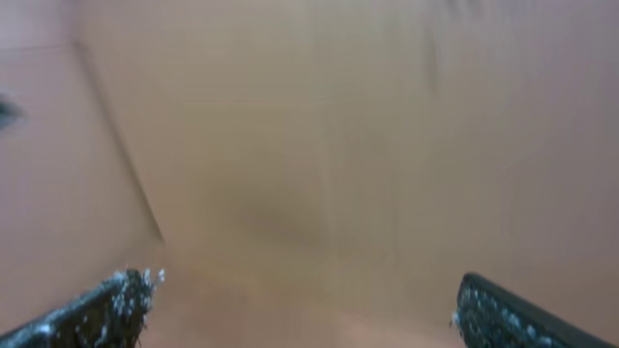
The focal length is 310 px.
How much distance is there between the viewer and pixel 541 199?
0.43 meters

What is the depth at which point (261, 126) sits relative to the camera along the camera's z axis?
0.62 m

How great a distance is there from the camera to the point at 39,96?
82.4cm

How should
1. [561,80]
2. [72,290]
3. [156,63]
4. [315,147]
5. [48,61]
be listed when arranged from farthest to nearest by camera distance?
[72,290], [48,61], [156,63], [315,147], [561,80]

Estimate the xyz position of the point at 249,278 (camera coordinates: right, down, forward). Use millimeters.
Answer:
(-156, 289, 851)

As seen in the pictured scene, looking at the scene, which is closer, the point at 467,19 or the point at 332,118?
the point at 467,19

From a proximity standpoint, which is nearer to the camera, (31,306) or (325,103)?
(325,103)

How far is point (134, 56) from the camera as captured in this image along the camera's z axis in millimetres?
709

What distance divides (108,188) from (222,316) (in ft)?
1.91

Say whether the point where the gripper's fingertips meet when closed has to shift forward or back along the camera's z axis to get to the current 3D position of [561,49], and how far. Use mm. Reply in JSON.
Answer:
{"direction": "forward", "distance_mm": 251}

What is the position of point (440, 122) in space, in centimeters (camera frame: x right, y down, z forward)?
(19.3, -7.3, 45.2)

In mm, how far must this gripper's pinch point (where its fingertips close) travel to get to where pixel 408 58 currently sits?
412

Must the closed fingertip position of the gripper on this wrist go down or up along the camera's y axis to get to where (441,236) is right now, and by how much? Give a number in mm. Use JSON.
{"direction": "down", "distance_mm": 76}

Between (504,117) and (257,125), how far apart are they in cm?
41.9

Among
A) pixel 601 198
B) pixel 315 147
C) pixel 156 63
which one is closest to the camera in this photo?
pixel 601 198

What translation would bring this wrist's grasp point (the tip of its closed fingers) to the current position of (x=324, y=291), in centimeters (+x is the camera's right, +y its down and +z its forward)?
(4.4, 25.9, 67.8)

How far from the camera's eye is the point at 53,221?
0.88 m

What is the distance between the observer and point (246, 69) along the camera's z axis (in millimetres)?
574

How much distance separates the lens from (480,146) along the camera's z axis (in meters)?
0.44

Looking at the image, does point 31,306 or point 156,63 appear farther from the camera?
point 31,306

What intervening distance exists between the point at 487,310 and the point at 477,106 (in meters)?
0.40

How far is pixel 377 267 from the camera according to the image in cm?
65.3

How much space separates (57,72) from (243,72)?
2.078ft

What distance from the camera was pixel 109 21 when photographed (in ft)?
2.28

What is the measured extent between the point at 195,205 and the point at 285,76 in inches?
20.10

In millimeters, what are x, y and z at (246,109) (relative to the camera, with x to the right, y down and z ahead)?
(-120, -125, 623)

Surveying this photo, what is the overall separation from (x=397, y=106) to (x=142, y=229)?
3.342 ft
